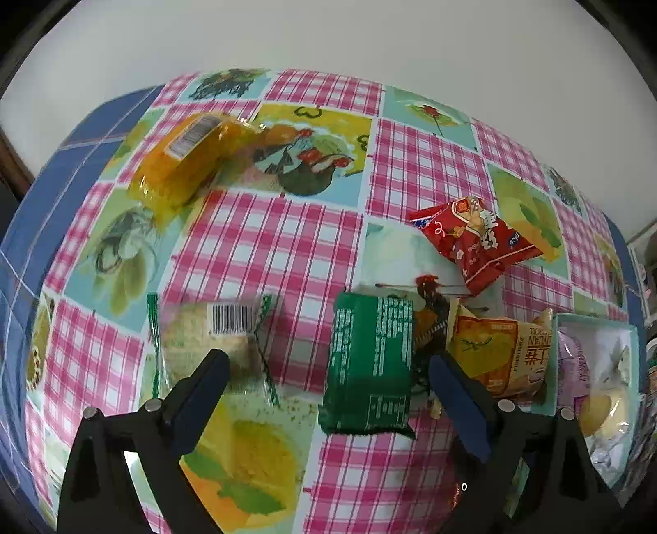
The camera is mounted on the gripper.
Question: Which is closer: the point at (x=315, y=72), the point at (x=268, y=410)?
Answer: point at (x=268, y=410)

Question: How far back from the lens is the point at (x=276, y=452) (centimetres)? Leave out the unit.
Answer: 11.6

Question: Is the point at (x=237, y=462) less than 30 cm from the camera?
Answer: Yes.

Question: Which is farther away in this picture, the point at (x=508, y=143) or the point at (x=380, y=315)?
Answer: point at (x=508, y=143)

Question: Using depth, how far is the point at (x=326, y=65) from the point at (x=315, y=72) (centimetres)? Leave out the unit.
Answer: 1.6

Question: How far off is the point at (x=508, y=143) from the point at (x=380, y=315) (centimetres)? Leave out the unit.
Answer: 31.1

